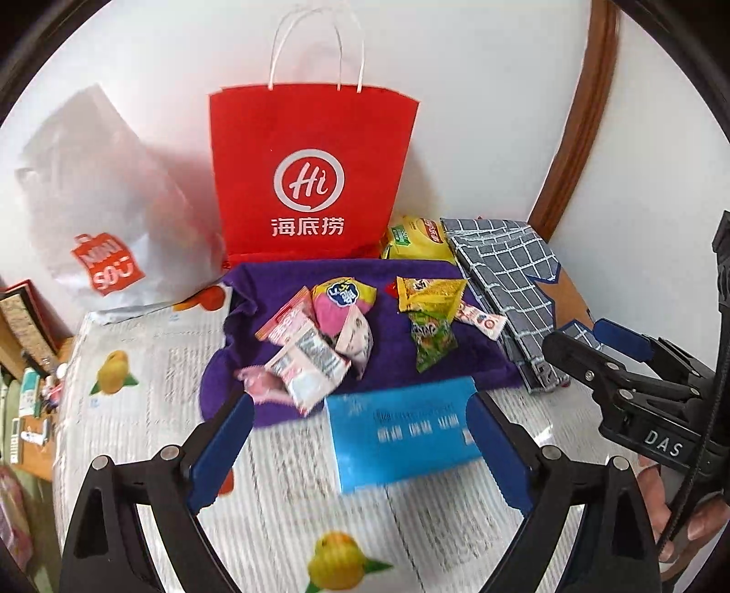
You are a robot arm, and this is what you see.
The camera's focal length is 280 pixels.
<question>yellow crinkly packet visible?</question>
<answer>yes</answer>
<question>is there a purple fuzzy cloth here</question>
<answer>yes</answer>
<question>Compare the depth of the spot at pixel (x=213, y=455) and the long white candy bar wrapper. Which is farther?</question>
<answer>the long white candy bar wrapper</answer>
